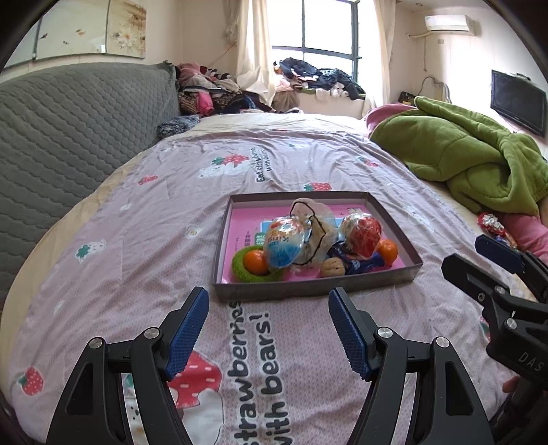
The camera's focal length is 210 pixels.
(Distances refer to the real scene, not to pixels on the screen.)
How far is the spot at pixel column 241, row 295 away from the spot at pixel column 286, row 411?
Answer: Looks like 150 mm.
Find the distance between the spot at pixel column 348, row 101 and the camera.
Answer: It's 2354 mm away.
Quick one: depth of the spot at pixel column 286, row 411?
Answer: Depth: 151 mm.
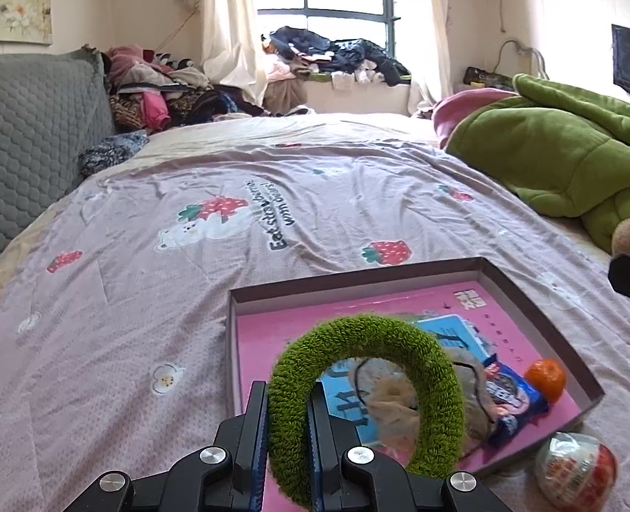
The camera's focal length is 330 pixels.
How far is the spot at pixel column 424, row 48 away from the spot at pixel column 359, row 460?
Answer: Looks like 3250 mm.
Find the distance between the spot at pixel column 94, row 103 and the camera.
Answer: It's 1113 mm away.
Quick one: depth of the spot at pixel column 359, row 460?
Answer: Depth: 70 mm.
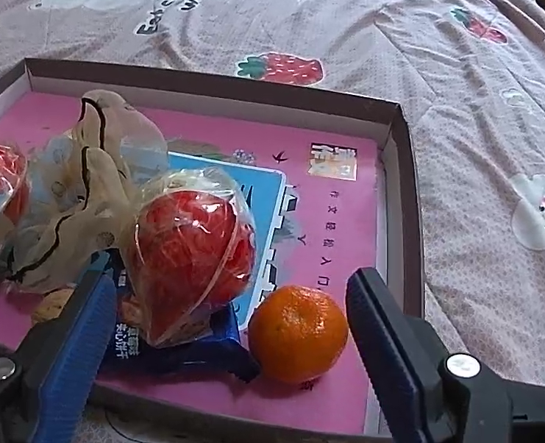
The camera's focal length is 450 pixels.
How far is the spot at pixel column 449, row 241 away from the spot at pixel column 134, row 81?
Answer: Looks like 245 mm.
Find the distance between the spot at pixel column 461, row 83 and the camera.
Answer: It's 375 mm away.
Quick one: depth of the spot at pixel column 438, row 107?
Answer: Depth: 347 mm.
